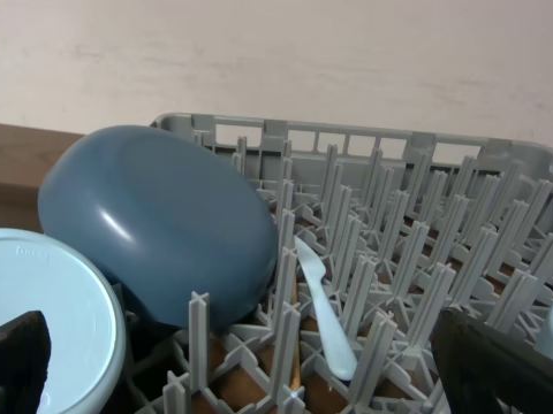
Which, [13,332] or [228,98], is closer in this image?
[13,332]

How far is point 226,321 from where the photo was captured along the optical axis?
0.268m

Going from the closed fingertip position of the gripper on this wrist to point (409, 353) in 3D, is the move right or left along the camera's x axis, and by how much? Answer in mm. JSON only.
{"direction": "right", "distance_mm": 108}

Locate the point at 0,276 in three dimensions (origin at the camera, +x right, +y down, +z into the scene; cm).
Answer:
(-11.8, 3.0, 15.0)

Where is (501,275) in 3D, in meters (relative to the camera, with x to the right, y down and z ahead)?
(0.220, 0.067, 0.387)

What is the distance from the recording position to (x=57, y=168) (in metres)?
0.255

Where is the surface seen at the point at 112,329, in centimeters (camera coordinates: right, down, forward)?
(-7.7, 5.7, 16.8)

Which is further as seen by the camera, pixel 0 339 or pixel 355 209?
pixel 355 209

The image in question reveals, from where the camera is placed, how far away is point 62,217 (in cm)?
23.0

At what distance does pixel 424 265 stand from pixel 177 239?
0.894 ft

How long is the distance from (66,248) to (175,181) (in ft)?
0.373

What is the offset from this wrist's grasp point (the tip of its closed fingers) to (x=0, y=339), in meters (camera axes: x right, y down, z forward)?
(-0.048, -0.007, -0.023)

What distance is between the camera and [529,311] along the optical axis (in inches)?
13.59

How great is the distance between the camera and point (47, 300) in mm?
157

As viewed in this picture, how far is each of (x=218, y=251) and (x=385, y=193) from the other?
0.826 ft

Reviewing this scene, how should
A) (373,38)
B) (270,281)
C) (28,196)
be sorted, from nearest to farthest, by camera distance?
(270,281) < (28,196) < (373,38)

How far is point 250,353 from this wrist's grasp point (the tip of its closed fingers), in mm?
187

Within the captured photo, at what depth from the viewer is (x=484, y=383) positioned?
0.265ft

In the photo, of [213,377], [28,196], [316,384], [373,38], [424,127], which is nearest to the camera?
[316,384]

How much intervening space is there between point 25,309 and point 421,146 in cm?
46.2

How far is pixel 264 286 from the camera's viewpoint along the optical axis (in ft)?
0.965

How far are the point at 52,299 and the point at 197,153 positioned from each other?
0.201 m

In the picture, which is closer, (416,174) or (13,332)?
(13,332)

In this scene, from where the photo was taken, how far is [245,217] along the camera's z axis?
29.7cm

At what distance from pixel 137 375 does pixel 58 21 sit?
0.588 metres

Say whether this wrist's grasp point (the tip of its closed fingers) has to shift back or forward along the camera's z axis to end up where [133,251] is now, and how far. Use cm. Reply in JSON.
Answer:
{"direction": "forward", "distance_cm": 13.6}

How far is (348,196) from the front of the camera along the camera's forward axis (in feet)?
1.169
